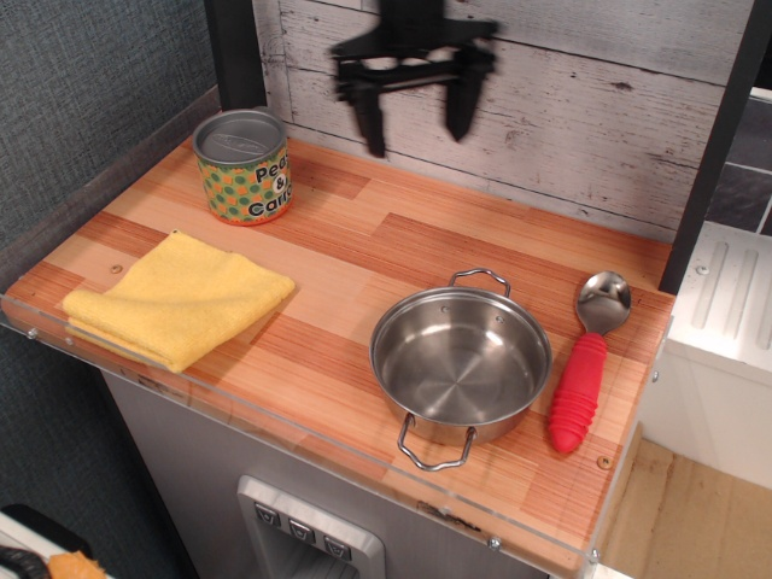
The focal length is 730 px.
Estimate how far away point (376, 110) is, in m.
0.421
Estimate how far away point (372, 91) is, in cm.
41.2
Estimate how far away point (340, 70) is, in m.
0.410
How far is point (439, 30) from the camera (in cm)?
40.3
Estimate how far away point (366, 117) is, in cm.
42.2
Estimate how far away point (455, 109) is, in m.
0.451
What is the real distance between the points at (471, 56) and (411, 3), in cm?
5.6
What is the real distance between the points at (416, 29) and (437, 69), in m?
0.034
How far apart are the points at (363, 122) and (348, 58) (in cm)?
3.9
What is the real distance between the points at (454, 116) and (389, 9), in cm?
8.1
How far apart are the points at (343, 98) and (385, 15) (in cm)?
5.2
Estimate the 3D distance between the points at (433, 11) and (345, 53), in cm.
5.2
